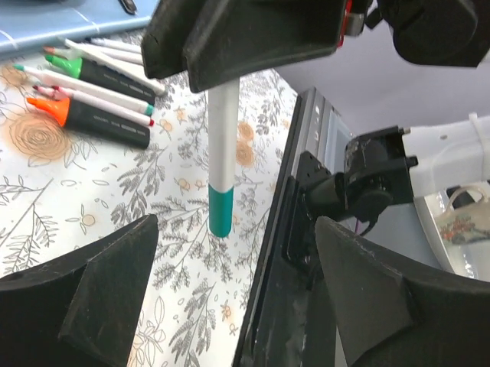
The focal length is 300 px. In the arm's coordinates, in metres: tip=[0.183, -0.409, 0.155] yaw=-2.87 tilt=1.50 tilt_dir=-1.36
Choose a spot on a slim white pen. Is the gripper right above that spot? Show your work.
Slim white pen: pixel (93, 55)
Going straight down, the gripper lands at: (228, 227)
Error right in the image ≈ -0.091 m
Error up in the image ≈ 0.182 m
Image right, in the arm's axes = (cos(yaw), sin(yaw)) = (cos(-2.87), sin(-2.87)) = (-0.963, -0.268)
Image up, in the arm's axes = (-sin(yaw), cos(yaw)) = (0.268, -0.963)
Move = error right * image right + error up * image up = -0.091 * (-0.963, -0.268) + 0.182 * (0.268, -0.963) = (0.136, -0.151) m
Goal = tip + move = (0.183, -0.409) + (0.136, -0.151) = (0.319, -0.560) m
Distance to move = sqrt(0.136^2 + (-0.151)^2) = 0.203 m
Lined up (within 0.02 m)? 0.203 >= 0.02, so no
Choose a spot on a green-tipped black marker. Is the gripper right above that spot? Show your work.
Green-tipped black marker: pixel (82, 69)
Going straight down, the gripper lands at: (228, 227)
Error right in the image ≈ -0.092 m
Error up in the image ≈ 0.164 m
Image right, in the arm's axes = (cos(yaw), sin(yaw)) = (cos(-2.87), sin(-2.87)) = (-0.963, -0.268)
Image up, in the arm's axes = (-sin(yaw), cos(yaw)) = (0.268, -0.963)
Move = error right * image right + error up * image up = -0.092 * (-0.963, -0.268) + 0.164 * (0.268, -0.963) = (0.133, -0.133) m
Goal = tip + move = (0.183, -0.409) + (0.133, -0.133) = (0.316, -0.542) m
Distance to move = sqrt(0.133^2 + (-0.133)^2) = 0.188 m
Lined up (within 0.02 m)? 0.188 >= 0.02, so no
